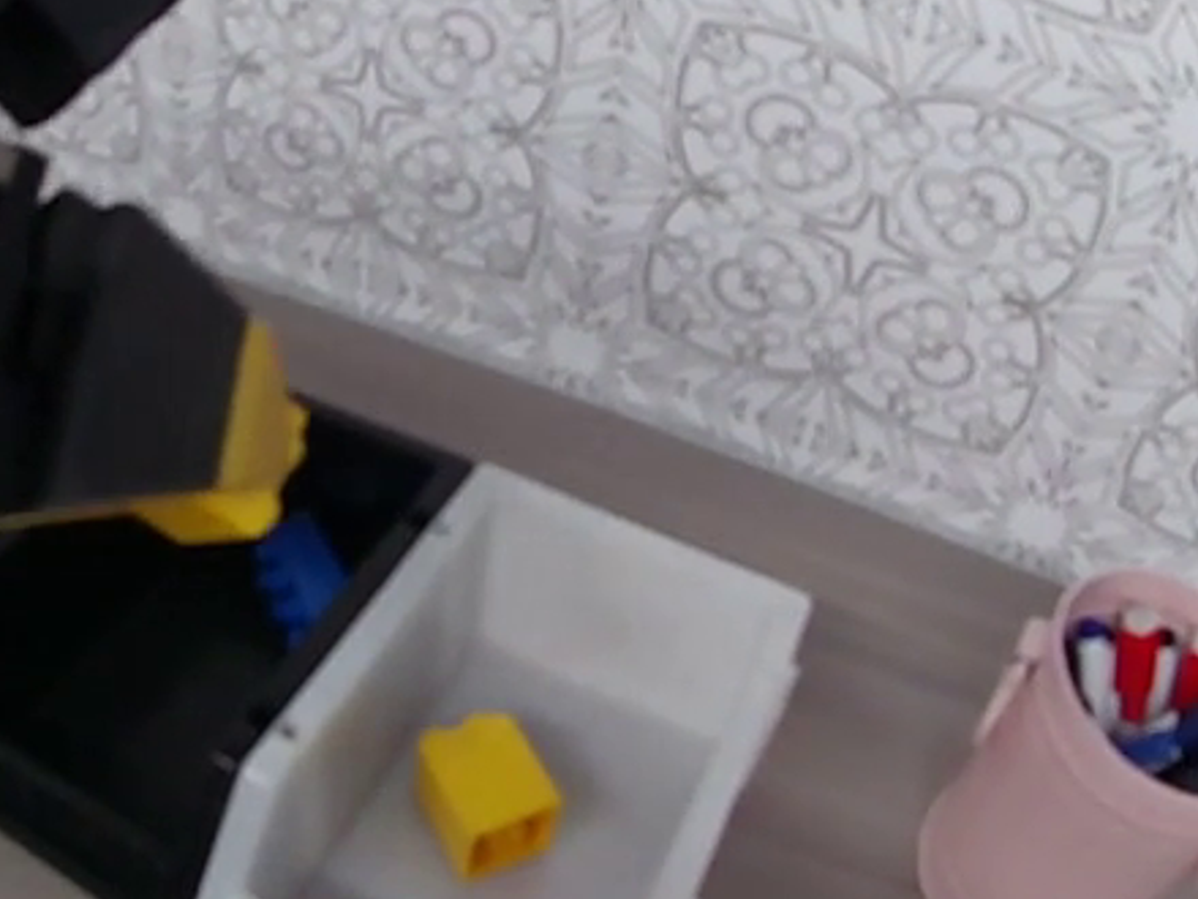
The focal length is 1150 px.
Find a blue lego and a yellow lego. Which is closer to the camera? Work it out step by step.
Blue lego: at (292, 581), depth ≈ 40.8 cm
Yellow lego: at (488, 799), depth ≈ 34.0 cm
Depths: 34.0 < 40.8
Answer: yellow lego
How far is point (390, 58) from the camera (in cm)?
52.0
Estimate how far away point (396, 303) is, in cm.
60.5
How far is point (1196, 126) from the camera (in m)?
0.35
